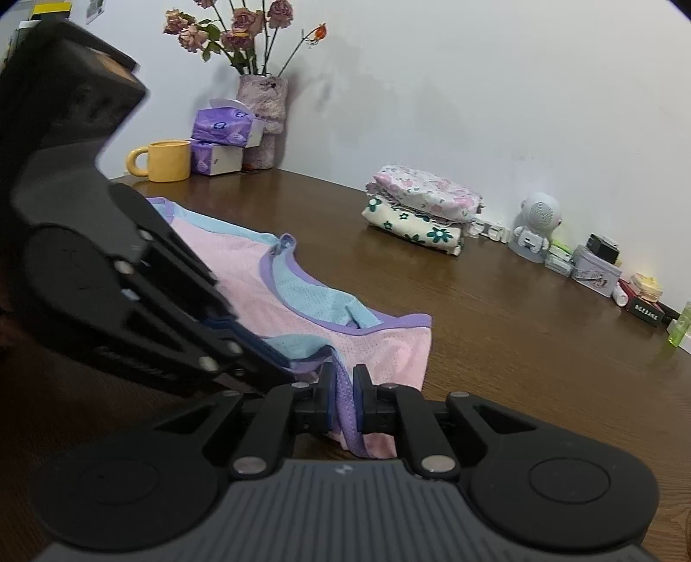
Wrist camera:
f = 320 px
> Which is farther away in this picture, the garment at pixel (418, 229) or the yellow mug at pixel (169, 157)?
the yellow mug
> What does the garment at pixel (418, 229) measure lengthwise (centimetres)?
15.5 cm
